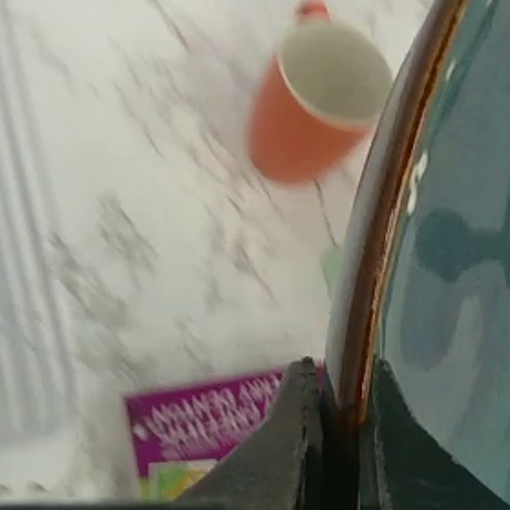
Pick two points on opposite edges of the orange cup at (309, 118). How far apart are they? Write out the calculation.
Physical size ~ 11.6 cm
Edge pixels: (278, 182), (354, 30)
Size in pixels = sqrt((354 - 278)**2 + (182 - 30)**2) = 170 px
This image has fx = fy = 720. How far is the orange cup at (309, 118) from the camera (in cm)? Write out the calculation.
Depth = focal length * physical size / size in pixels = 720 * 11.6 / 170 = 49.1 cm
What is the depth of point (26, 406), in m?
0.402
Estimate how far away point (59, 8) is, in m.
0.502
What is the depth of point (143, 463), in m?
0.391
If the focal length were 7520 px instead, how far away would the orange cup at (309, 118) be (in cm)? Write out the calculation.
Depth = focal length * physical size / size in pixels = 7520 * 11.6 / 170 = 513.1 cm
